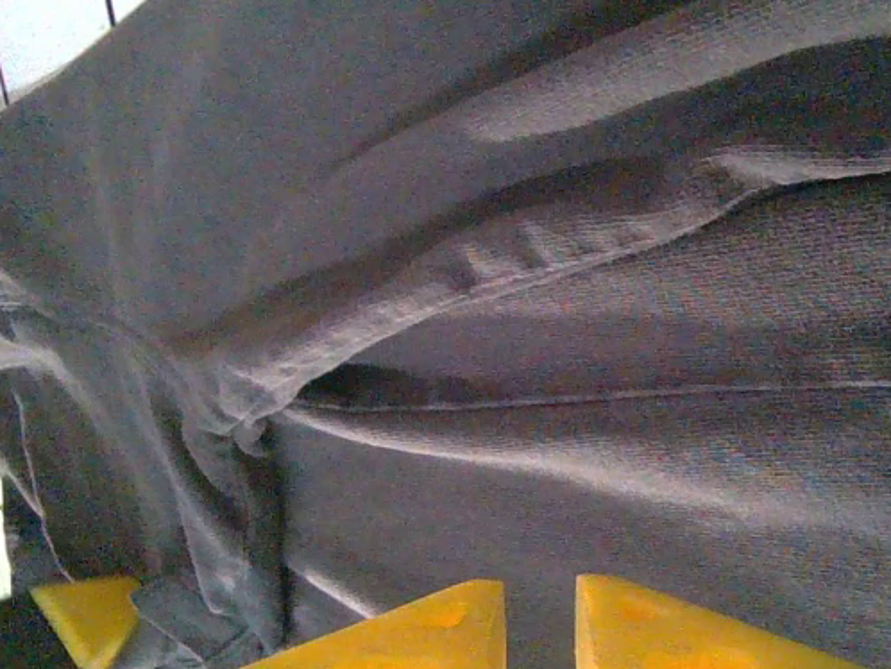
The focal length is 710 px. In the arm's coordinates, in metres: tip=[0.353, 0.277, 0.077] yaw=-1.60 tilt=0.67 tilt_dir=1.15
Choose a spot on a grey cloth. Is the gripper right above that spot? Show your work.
Grey cloth: at (705, 437)
Going straight down, the gripper lands at: (706, 479)
Error right in the picture ~ 0.000 m
Error up in the picture ~ 0.008 m
Picture right, in the arm's axes = (cos(yaw), sin(yaw)) = (cos(-1.60), sin(-1.60)) = (-0.029, -1.000)
Picture up, in the arm's axes = (-sin(yaw), cos(yaw)) = (1.000, -0.029)
Move = error right * picture right + error up * picture up = 0.000 * (-0.029, -1.000) + 0.008 * (1.000, -0.029) = (0.008, 0.000) m
Target = tip + move = (0.353, 0.277) + (0.008, 0.000) = (0.361, 0.277) m
Length of the move = sqrt(0.008**2 + 0.000**2) = 0.008 m
Lined up (within 0.02 m)? 0.008 < 0.02, so yes
